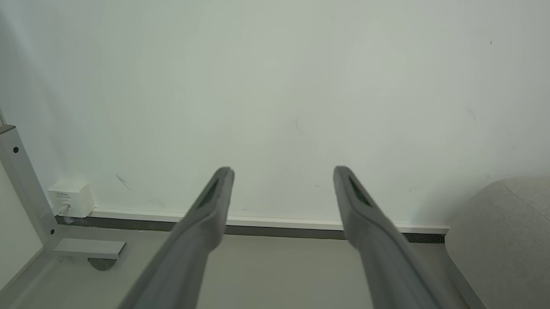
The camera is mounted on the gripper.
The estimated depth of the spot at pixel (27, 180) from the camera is 49.5 centimetres.
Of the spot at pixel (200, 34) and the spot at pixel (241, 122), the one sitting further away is the spot at pixel (241, 122).
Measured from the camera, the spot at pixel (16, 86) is 55.0 centimetres away.
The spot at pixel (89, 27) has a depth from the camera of 49.7 centimetres.
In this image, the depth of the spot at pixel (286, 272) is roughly 64.9 centimetres.
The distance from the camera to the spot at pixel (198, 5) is 48.0 centimetres.
